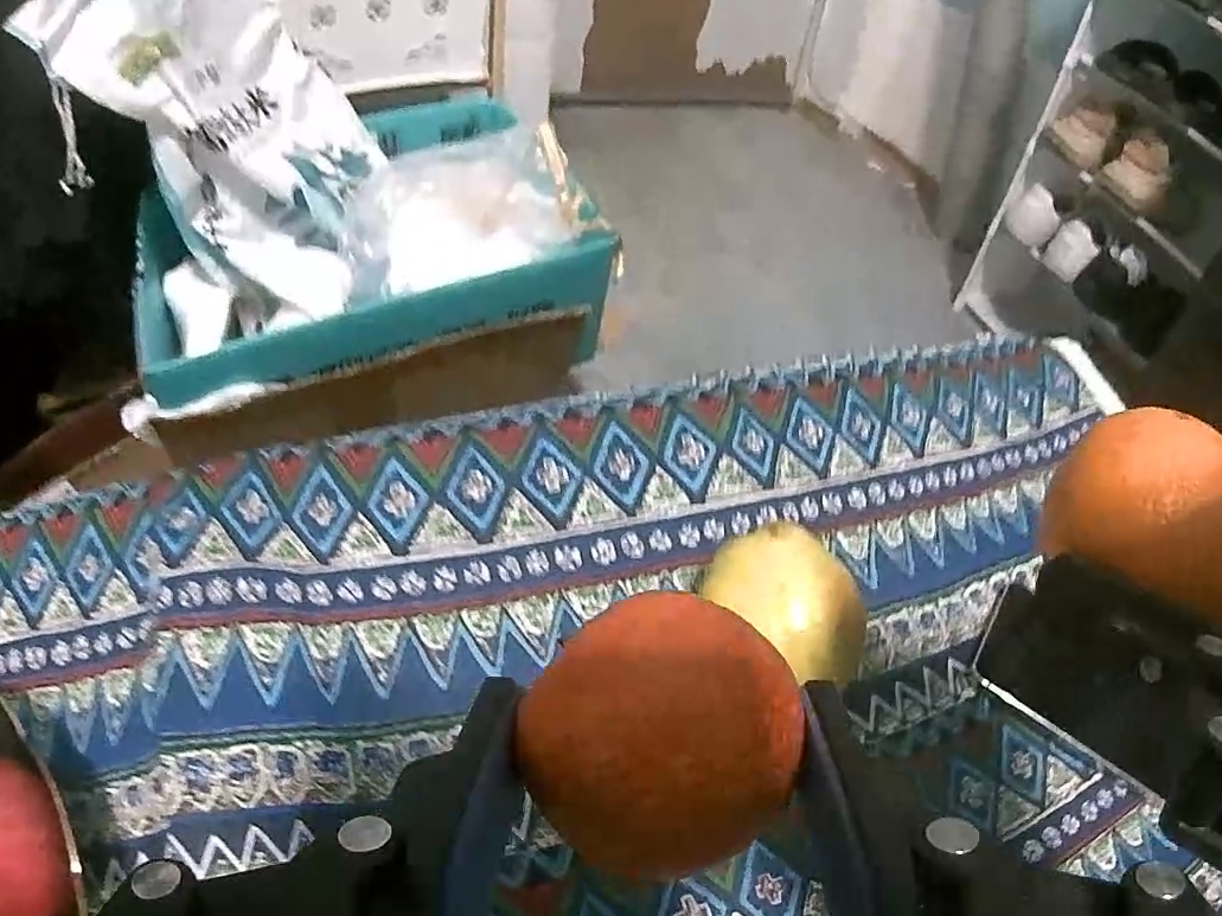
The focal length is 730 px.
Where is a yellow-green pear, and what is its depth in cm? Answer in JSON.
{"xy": [795, 599], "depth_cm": 27.9}
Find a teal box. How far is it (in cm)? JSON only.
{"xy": [375, 326], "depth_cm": 44.5}
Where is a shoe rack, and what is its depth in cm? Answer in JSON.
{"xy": [1168, 101], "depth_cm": 70.9}
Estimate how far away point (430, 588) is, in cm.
30.6
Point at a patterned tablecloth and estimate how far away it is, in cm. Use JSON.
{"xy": [301, 657], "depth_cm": 26.4}
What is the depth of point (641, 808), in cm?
9.4
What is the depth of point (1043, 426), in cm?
43.6
